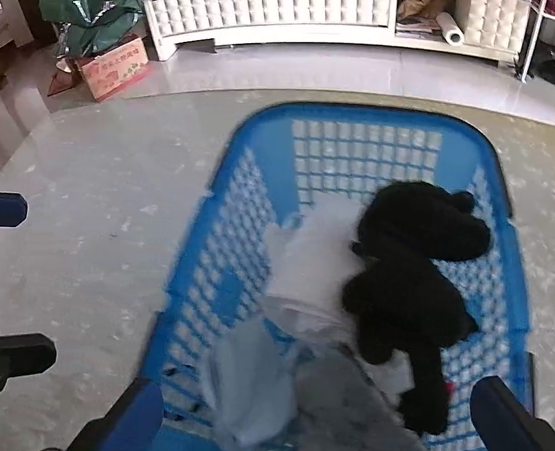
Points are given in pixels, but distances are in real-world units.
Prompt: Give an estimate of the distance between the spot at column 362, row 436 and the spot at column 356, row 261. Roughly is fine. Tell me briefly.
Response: Straight line: 13 cm.

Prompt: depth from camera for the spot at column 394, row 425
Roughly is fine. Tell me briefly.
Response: About 21 cm from the camera.

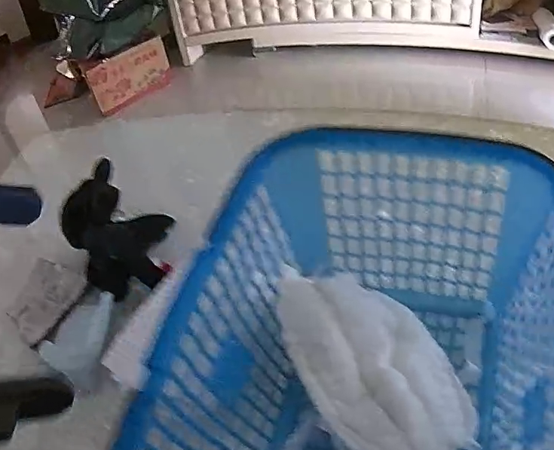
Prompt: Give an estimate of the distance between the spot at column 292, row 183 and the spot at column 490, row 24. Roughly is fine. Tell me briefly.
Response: Straight line: 148 cm.

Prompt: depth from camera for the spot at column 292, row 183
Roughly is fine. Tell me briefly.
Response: About 28 cm from the camera.

